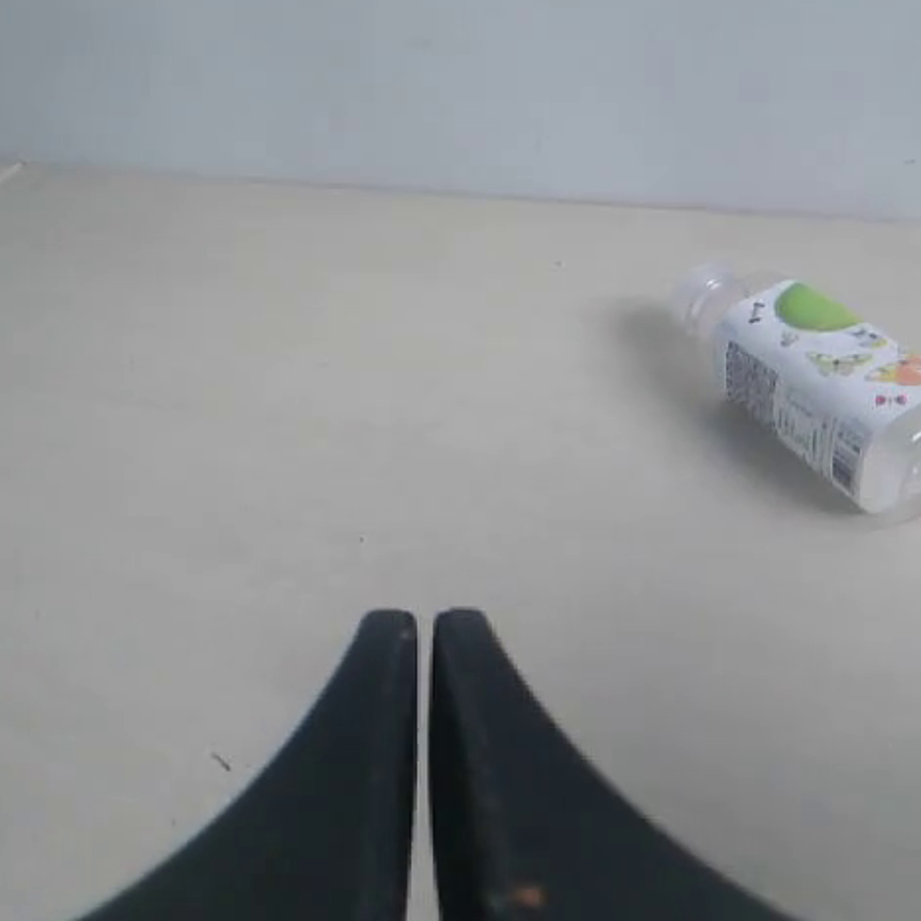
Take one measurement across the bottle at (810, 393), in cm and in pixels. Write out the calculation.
Real size ~ 6.9 cm
Opposite edges: (777, 434), (868, 323)
Apparent size = sqrt((868 - 777)**2 + (434 - 323)**2) = 144 px
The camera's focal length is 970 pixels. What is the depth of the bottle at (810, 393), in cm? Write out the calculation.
Distance from the camera = focal length * real size / apparent size = 970 * 6.9 / 144 = 46.5 cm
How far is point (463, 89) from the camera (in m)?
0.701
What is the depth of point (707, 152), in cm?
65.2
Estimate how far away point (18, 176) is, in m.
0.989
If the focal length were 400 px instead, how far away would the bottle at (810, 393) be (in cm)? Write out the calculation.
Distance from the camera = focal length * real size / apparent size = 400 * 6.9 / 144 = 19.2 cm
